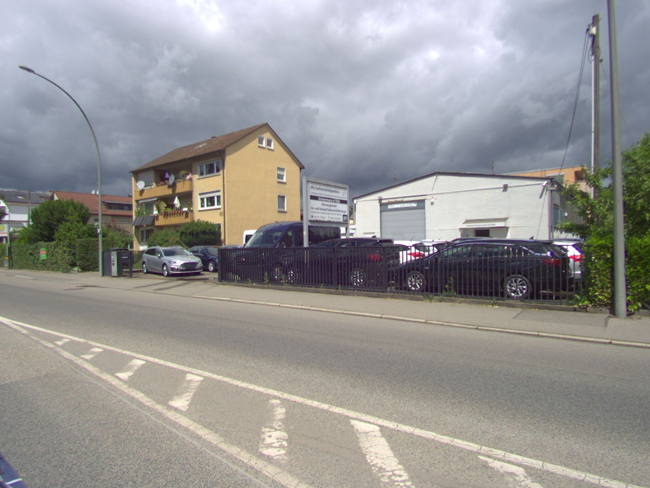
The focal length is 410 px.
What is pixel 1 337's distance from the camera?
6.65 m

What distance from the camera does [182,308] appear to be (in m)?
10.5

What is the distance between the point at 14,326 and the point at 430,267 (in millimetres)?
9313

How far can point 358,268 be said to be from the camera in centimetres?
1194

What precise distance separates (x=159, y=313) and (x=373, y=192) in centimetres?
2757

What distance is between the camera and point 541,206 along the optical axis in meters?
27.7

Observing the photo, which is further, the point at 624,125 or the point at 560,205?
the point at 560,205

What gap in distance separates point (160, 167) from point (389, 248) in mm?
33471

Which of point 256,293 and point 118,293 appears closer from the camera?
point 256,293

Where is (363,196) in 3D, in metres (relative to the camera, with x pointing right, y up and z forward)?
(3.32, 4.01, 35.61)

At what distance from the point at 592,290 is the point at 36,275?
28.6 metres

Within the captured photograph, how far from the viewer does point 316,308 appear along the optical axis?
1009 cm

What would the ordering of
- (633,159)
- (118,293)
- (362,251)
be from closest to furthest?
(633,159)
(362,251)
(118,293)

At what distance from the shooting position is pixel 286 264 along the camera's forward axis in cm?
1353

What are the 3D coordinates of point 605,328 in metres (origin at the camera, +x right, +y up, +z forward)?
(4.84, -1.41, 7.31)

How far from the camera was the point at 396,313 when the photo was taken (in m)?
9.28

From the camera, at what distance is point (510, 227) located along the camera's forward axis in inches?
1134

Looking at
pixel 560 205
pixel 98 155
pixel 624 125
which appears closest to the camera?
pixel 624 125

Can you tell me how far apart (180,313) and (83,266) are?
1858cm

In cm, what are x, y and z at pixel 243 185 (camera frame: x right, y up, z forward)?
(-704, 489, 3477)

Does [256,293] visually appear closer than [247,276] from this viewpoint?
Yes

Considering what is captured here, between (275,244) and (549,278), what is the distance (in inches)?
379

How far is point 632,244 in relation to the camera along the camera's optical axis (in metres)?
8.20
